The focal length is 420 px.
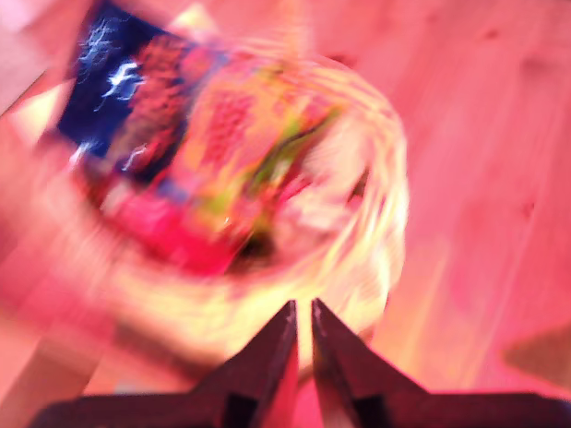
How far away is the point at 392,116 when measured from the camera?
0.21 m

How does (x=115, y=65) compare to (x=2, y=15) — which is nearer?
(x=115, y=65)

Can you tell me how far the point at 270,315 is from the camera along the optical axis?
0.17 m

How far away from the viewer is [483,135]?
348mm

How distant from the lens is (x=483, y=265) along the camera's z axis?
0.29 m

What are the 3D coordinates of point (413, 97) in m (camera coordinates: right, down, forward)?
(0.116, -0.105, 0.379)

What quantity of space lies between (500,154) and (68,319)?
363 millimetres

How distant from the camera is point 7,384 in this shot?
0.771 ft

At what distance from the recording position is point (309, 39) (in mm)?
437

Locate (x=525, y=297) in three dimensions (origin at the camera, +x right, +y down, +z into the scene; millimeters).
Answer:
(161, 56, 279)

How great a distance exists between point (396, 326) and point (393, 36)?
0.29 meters

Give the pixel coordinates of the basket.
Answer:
[384,227]

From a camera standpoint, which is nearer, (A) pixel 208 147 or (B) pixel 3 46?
(A) pixel 208 147

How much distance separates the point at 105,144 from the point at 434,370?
235 millimetres

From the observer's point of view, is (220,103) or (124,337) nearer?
(220,103)

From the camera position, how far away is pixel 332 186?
8.48 inches

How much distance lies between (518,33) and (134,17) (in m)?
0.35

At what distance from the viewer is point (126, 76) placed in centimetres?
22.2
